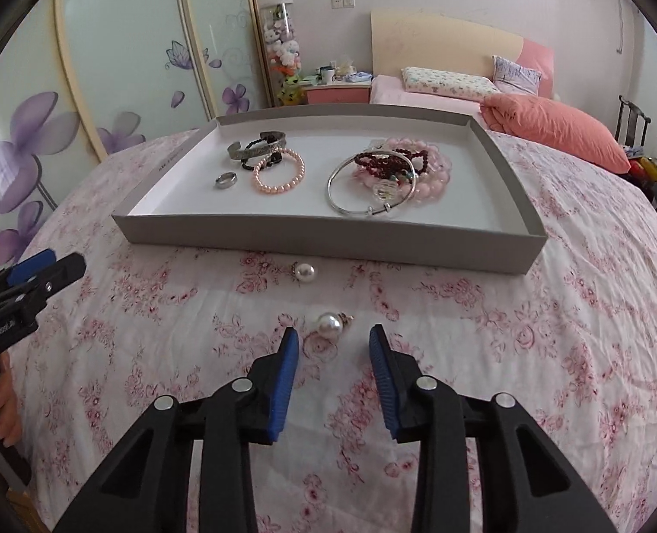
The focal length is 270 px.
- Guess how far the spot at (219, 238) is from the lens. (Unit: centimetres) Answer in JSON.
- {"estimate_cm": 16.6}
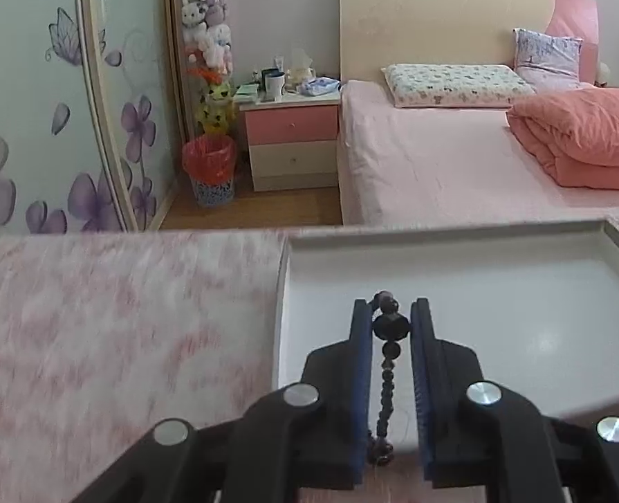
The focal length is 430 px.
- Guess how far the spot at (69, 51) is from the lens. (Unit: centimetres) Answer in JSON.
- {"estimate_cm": 111.8}
